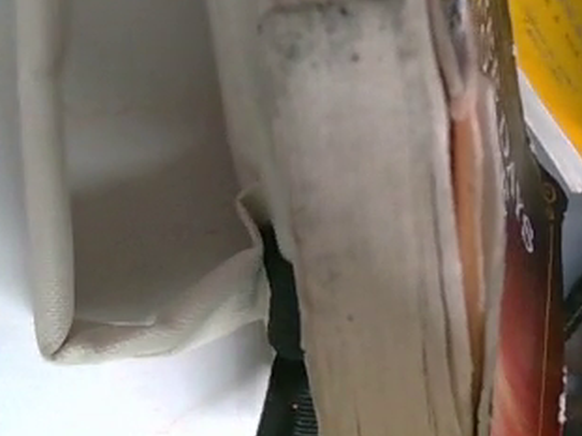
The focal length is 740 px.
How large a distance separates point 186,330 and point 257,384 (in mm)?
32

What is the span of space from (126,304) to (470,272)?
160 millimetres

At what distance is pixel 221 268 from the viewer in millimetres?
220

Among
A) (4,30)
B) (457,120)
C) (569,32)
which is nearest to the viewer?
(457,120)

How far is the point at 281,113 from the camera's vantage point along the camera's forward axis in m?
0.05

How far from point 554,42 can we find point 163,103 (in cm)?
15.1

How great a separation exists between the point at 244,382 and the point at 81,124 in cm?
9.0

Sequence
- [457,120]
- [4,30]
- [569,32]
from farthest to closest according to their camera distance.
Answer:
[569,32] → [4,30] → [457,120]

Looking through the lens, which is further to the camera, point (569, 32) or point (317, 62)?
point (569, 32)

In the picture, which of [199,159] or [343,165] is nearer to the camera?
[343,165]

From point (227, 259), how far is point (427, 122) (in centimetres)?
17.3

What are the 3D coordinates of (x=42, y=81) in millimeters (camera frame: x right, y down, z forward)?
(-58, -33, 186)

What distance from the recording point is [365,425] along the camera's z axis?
0.199 feet

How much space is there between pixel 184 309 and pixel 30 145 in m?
0.06

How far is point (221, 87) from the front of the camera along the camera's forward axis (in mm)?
214

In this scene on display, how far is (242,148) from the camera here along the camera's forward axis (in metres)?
0.22

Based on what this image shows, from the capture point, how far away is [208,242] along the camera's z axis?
217 mm

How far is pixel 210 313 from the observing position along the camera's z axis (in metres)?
0.22

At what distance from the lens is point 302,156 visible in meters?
0.06

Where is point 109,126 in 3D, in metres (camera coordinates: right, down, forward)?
(-0.045, -0.023, 0.196)

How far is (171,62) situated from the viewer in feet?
0.67

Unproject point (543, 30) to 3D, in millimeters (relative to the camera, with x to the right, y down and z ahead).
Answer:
(94, -70, 263)

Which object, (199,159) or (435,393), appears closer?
(435,393)
